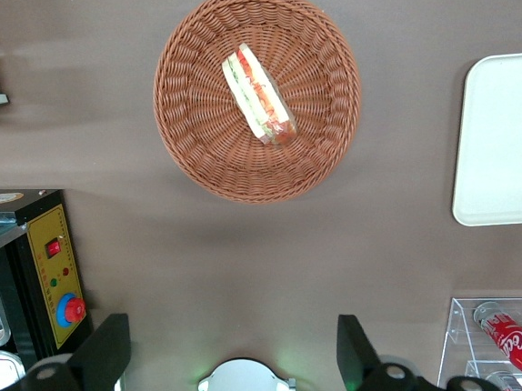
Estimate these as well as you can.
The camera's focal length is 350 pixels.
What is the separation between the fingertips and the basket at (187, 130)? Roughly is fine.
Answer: 44 cm
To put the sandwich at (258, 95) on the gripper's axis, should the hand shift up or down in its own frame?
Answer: up
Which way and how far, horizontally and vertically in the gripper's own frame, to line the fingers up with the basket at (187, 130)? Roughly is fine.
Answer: left 10 cm and up 10 cm
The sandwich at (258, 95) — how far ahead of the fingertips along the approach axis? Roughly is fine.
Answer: 31 cm
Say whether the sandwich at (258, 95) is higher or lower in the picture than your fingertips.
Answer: higher
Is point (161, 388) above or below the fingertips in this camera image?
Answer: below
